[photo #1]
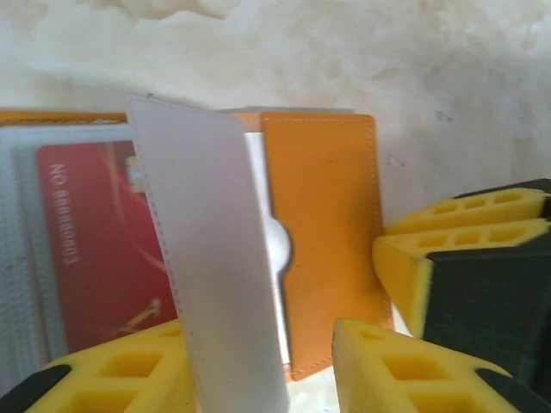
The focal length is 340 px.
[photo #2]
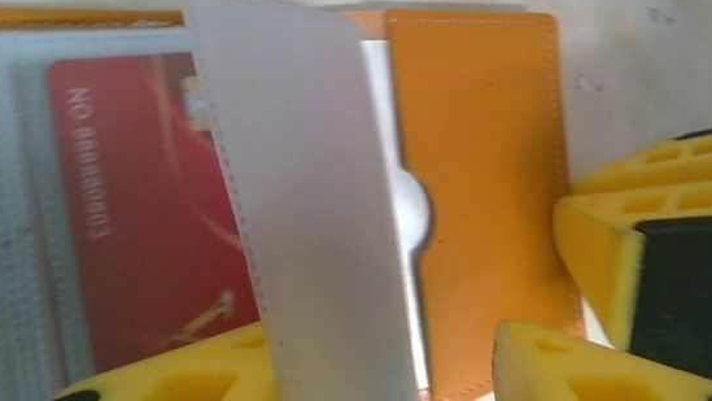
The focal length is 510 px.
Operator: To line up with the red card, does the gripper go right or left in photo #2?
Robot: Left
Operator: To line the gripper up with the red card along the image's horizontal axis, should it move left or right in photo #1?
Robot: Left
